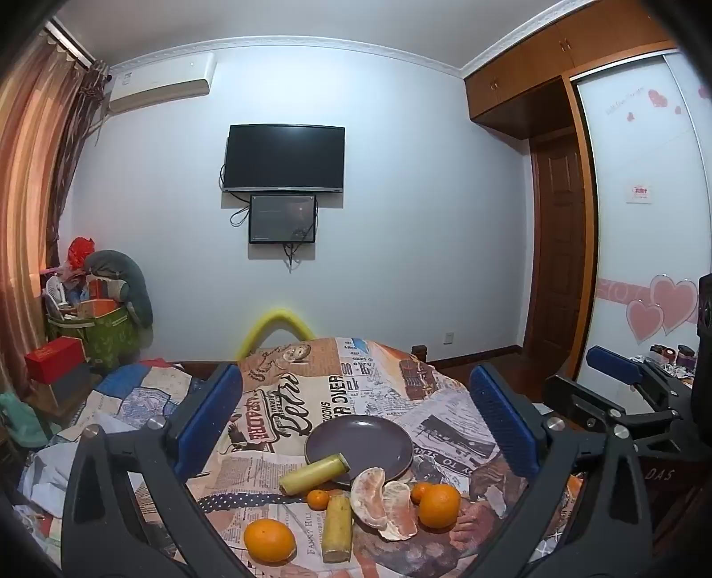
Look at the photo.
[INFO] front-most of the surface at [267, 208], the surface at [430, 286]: The surface at [267, 208]
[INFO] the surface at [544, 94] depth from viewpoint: 1.12 m
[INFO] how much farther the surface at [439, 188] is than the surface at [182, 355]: 0.32 m
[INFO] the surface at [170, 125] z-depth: 1.27 m
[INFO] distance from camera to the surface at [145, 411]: 0.66 m
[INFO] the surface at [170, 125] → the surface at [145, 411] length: 1.71 m
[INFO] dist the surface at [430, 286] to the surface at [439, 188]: 0.72 m
